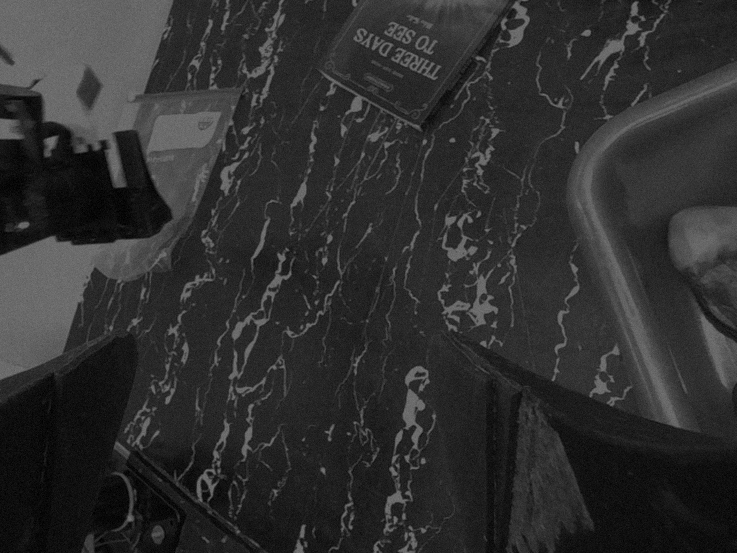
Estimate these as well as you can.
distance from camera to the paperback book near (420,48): 18in
